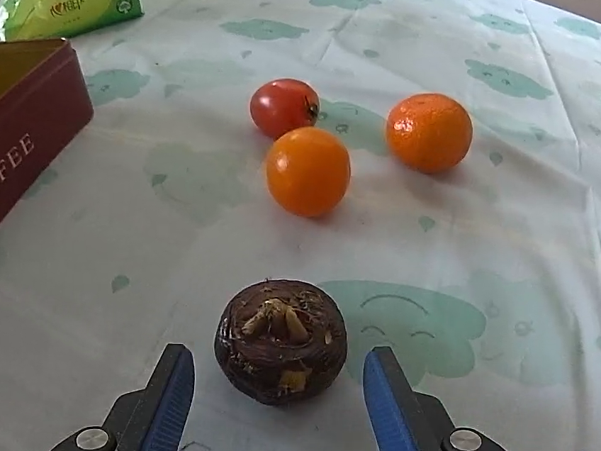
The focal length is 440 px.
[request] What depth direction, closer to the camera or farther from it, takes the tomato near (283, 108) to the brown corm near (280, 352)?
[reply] closer
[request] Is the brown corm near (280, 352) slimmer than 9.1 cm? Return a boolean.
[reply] true
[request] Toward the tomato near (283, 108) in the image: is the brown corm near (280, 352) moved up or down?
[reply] up
